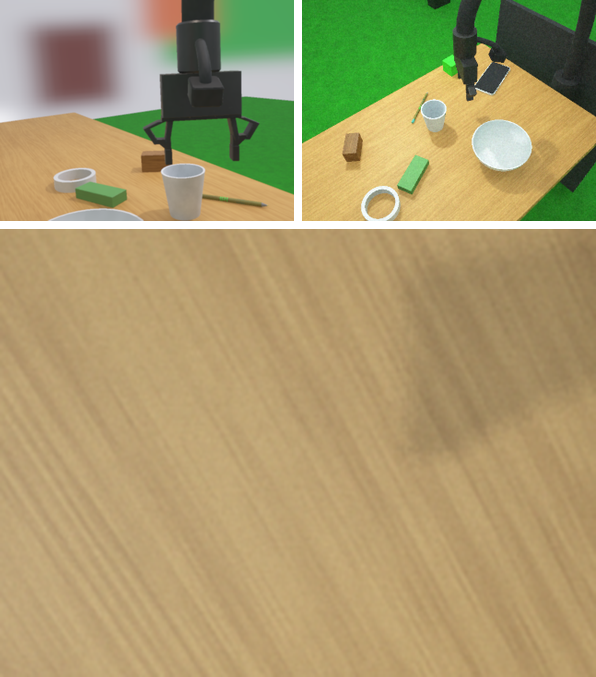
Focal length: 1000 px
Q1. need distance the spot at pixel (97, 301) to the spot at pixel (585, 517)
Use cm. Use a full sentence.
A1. The spot at pixel (585, 517) lies at a distance from the spot at pixel (97, 301) of about 11.8 cm.

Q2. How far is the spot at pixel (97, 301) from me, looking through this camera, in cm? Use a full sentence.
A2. The camera depth at the spot at pixel (97, 301) is 22.1 cm.

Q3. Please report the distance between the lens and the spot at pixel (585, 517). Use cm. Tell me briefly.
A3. The depth of the spot at pixel (585, 517) is 22.5 cm.

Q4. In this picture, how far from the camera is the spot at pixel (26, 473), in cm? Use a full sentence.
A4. Measured from the camera, the spot at pixel (26, 473) is 22.9 cm away.

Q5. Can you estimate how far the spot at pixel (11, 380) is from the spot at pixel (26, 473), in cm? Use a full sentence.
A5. The spot at pixel (11, 380) lies at a distance from the spot at pixel (26, 473) of about 2.1 cm.

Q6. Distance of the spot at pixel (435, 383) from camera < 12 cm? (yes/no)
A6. no

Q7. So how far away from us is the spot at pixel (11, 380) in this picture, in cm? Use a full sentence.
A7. The range from the camera to the spot at pixel (11, 380) is 22.5 cm.

